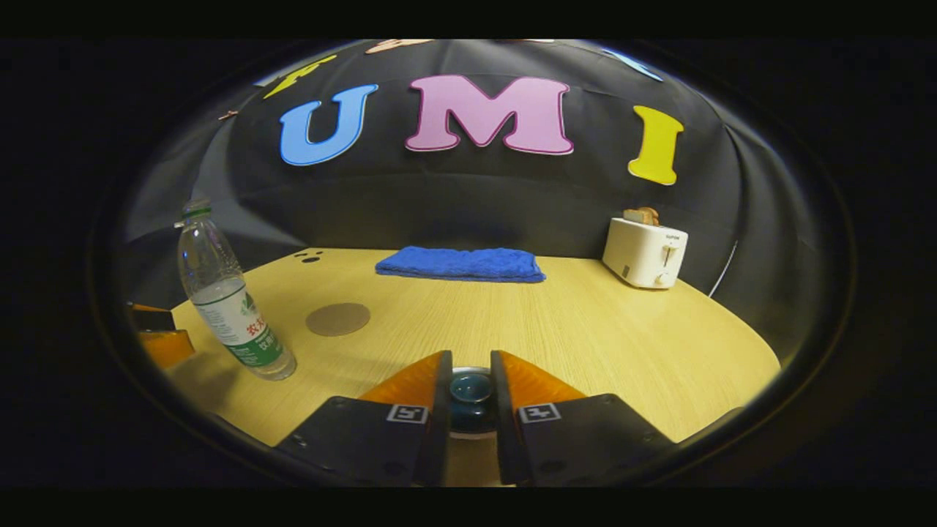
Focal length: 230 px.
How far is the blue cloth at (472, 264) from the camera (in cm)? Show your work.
True size ≈ 37.5 cm
Opposite edges: (380, 262), (538, 266)
Apparent size = √((538 − 380)² + (266 − 262)²) = 158 px
Distance = focal length × true size / apparent size = 230 × 37.5 / 158 = 54.6 cm
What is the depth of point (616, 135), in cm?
42.8
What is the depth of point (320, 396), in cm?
16.4
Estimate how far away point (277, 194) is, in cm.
58.1
